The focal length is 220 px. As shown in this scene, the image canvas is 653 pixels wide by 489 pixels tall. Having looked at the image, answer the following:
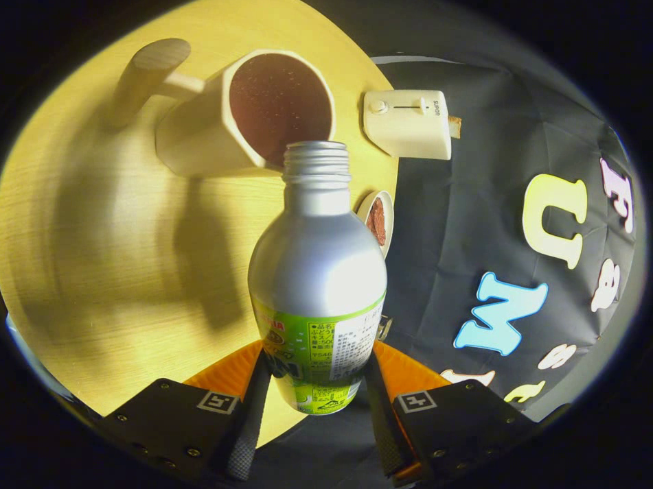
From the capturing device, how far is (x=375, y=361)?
0.11 m

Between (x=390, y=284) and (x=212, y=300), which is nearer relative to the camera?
(x=212, y=300)

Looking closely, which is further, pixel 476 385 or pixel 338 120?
pixel 338 120

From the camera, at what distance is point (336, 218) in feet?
0.28

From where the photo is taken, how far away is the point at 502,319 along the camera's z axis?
540mm

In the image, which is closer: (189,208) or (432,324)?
(189,208)

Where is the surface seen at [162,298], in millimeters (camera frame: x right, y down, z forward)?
(-158, 58, 169)

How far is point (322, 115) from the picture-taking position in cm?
13.0

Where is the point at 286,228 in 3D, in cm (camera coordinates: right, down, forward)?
(-1.5, -0.7, 8.5)

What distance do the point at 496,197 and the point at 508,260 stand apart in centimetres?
22.8

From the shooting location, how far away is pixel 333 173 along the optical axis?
0.269ft

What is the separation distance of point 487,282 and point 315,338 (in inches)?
28.28

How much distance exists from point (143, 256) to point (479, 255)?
773 mm

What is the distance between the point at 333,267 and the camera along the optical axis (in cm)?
7.8

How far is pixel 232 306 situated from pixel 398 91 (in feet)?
1.64

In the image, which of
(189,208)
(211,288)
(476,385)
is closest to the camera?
(476,385)

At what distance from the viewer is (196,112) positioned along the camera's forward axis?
77mm

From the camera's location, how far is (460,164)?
0.58m

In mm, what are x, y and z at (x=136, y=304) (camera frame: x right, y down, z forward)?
(-176, 62, 146)

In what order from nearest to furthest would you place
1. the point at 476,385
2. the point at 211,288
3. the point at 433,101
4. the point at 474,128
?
the point at 476,385 → the point at 211,288 → the point at 433,101 → the point at 474,128

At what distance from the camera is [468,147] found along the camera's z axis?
55.9 cm

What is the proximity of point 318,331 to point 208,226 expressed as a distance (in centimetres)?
17.7

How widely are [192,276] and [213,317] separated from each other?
0.207ft
